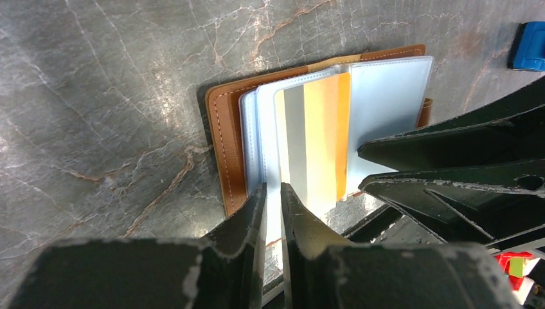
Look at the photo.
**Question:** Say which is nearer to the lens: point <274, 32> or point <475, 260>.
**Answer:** point <475, 260>

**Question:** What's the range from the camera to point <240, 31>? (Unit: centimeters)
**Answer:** 12.3

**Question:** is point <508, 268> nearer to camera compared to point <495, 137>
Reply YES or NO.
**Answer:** NO

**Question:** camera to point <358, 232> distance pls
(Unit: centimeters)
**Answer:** 26.1

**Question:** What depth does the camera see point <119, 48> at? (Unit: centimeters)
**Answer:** 9.8

